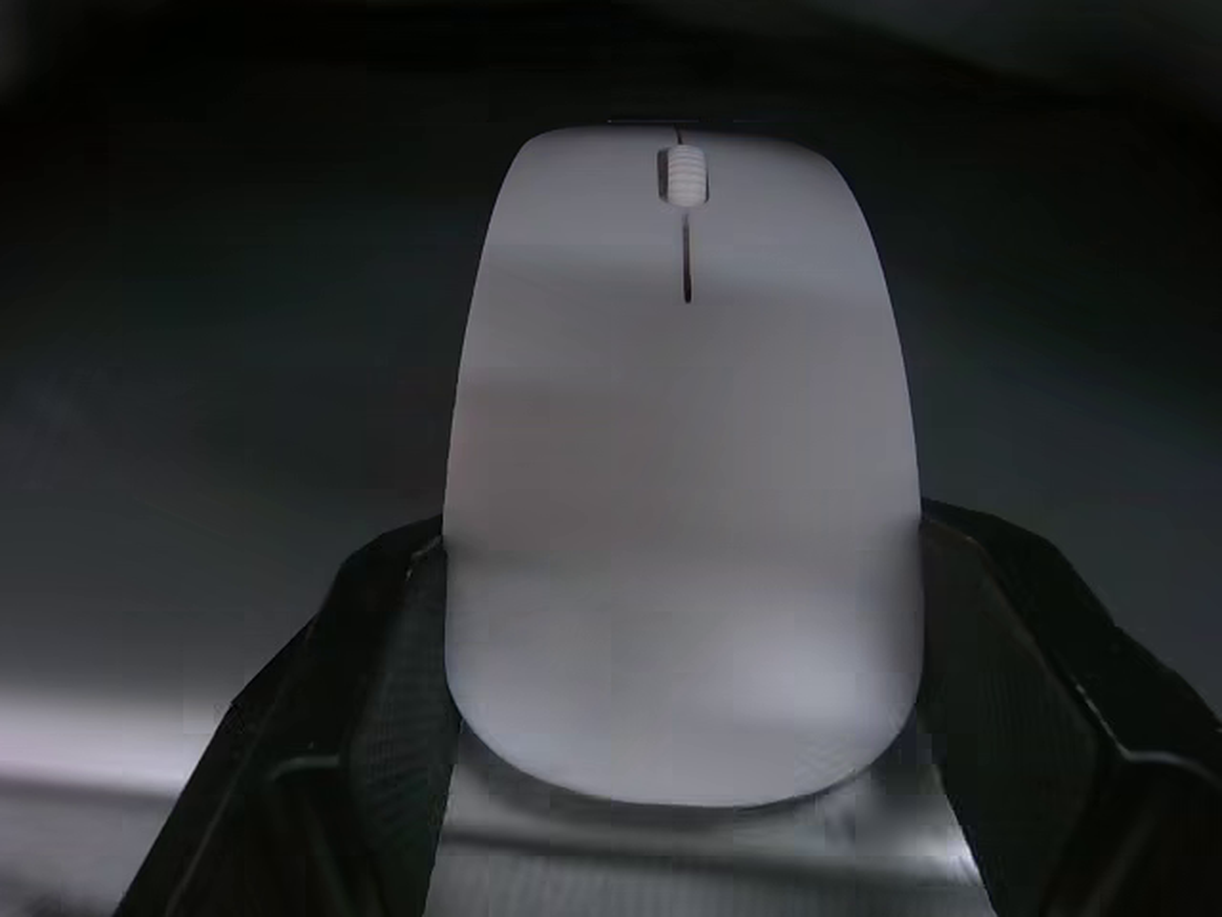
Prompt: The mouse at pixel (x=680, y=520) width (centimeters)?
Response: about 5.6cm

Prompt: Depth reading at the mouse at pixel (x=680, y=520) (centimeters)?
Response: about 8.5cm

